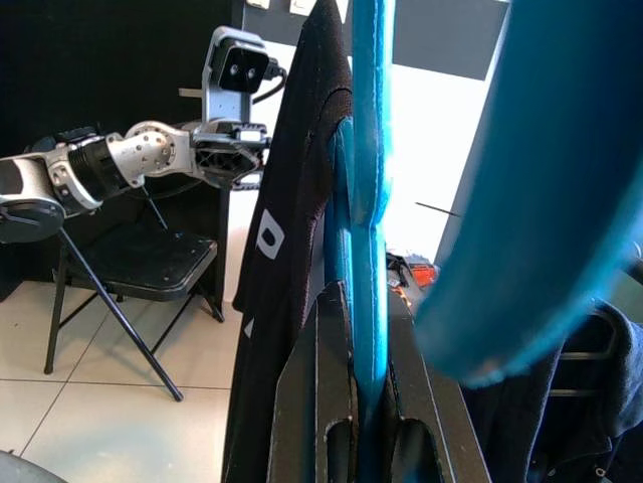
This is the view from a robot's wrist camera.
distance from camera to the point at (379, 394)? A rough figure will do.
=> ~3 inches
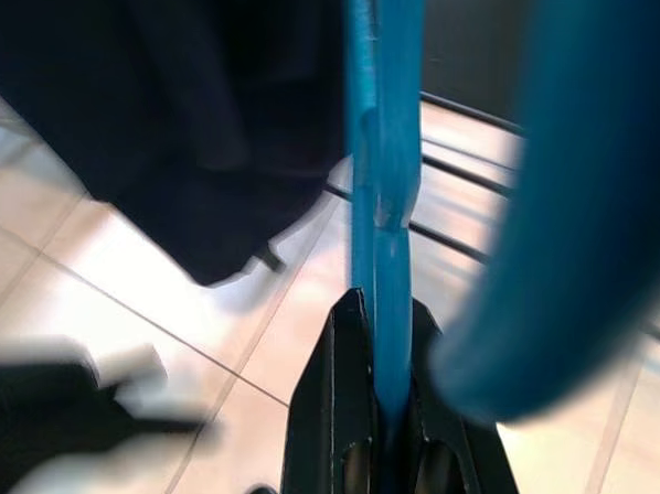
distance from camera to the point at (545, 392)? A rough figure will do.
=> ~3 inches
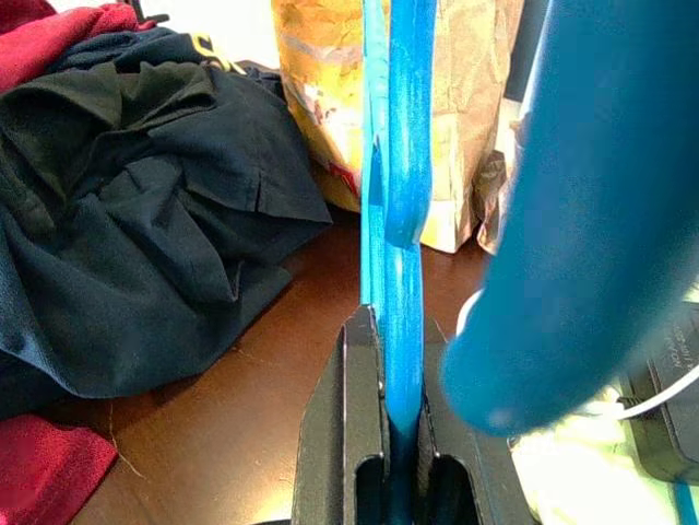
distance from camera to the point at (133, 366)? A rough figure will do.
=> ~11 inches
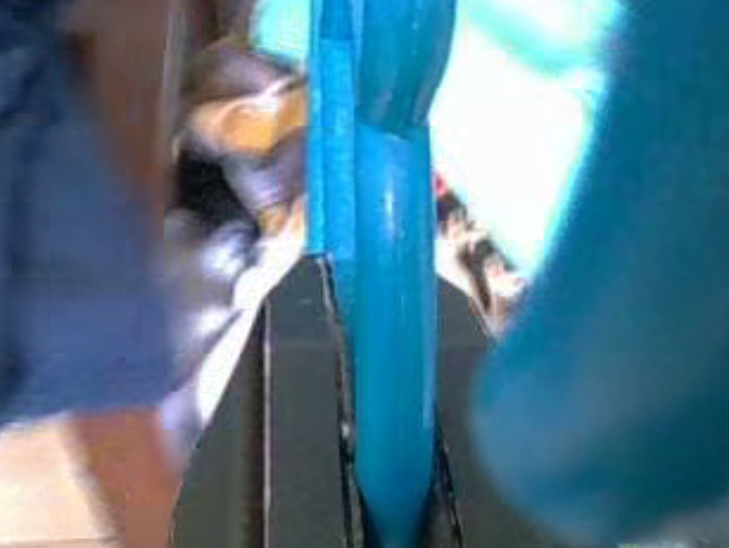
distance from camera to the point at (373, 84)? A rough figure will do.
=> ~3 inches
